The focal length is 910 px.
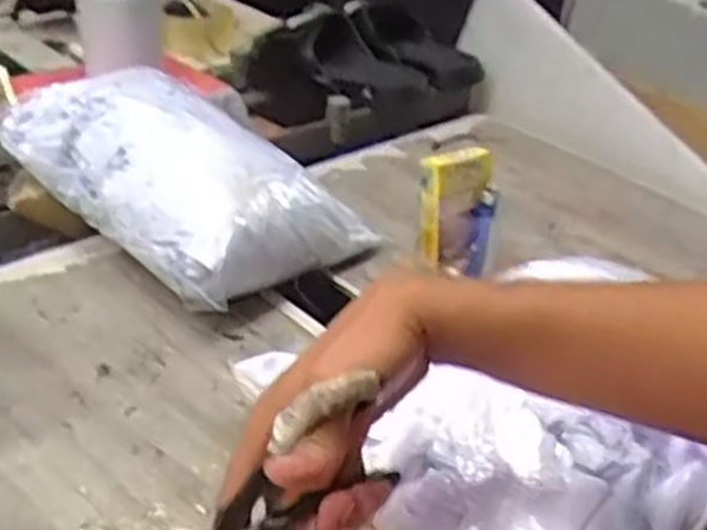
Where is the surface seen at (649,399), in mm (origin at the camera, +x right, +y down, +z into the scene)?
(144, 65, 436)

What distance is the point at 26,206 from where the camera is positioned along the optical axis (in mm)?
802

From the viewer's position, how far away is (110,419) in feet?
2.059

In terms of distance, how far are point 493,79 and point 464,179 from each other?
0.489 m

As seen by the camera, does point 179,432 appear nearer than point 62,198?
Yes

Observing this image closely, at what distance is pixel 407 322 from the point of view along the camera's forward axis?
1.392ft

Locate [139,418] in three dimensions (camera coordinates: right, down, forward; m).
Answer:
(-0.146, 0.104, 0.627)

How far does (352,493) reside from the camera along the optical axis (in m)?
0.447

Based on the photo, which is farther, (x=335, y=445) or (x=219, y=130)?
(x=219, y=130)

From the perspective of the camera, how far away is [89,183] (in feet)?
2.494

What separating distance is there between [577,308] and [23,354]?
0.431 meters

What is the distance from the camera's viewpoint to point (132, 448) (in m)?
0.601

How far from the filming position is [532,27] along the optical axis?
3.494ft

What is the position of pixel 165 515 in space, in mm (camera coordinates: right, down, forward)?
(-114, 152, 558)

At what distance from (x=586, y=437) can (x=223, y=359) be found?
0.927ft

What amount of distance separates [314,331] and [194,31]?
1.978 feet

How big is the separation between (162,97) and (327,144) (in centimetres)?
29.4

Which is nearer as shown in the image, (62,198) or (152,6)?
(62,198)

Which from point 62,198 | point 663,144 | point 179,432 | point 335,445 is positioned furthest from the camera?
point 663,144

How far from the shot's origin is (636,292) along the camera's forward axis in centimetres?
43.3

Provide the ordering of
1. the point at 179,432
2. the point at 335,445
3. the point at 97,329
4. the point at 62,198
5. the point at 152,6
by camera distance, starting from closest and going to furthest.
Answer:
the point at 335,445 → the point at 179,432 → the point at 97,329 → the point at 62,198 → the point at 152,6

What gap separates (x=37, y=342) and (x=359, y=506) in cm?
34.9

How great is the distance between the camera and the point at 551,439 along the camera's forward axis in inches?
20.42
